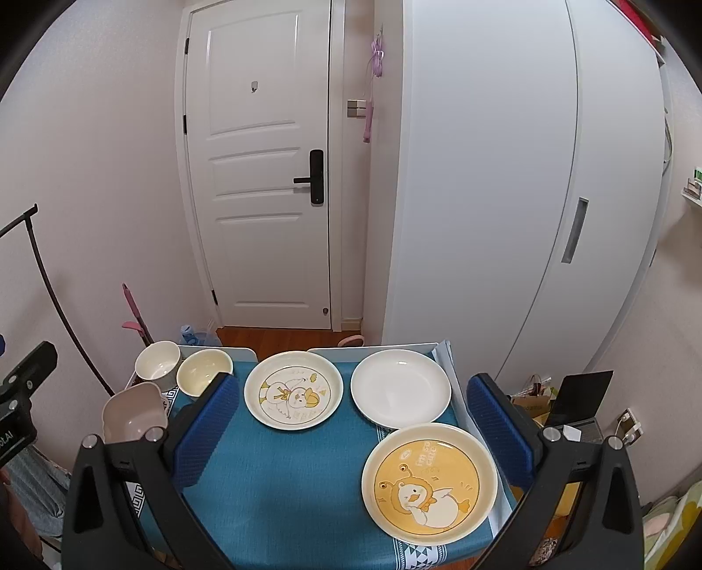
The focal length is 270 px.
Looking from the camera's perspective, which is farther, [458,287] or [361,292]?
[361,292]

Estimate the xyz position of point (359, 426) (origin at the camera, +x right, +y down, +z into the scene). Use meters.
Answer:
(0.013, 0.208, 0.407)

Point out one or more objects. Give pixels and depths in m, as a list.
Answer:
- white door (263, 176): 1.177 m
- white duck plate (293, 390): 0.459 m
- tall white wardrobe (505, 197): 0.502 m
- yellow duck plate (429, 479): 0.321 m
- plain white plate (400, 387): 0.470 m

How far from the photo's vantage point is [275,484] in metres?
0.313

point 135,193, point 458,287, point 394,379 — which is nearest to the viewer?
point 394,379

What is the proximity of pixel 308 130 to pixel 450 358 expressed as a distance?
1.137m

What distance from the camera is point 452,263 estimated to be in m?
0.613

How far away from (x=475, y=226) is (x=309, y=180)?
0.903 metres

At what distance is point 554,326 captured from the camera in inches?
28.82

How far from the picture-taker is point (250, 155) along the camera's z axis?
3.647 ft

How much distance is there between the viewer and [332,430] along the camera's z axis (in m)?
0.399

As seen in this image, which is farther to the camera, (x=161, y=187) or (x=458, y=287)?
(x=161, y=187)

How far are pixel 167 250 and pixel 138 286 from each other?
0.936 feet

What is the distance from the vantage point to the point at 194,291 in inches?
55.74

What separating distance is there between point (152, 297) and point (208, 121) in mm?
905

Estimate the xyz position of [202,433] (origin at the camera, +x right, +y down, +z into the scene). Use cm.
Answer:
(-5.2, 4.7, 7.5)

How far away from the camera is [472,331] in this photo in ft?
2.441

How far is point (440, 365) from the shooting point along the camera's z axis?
1.607ft
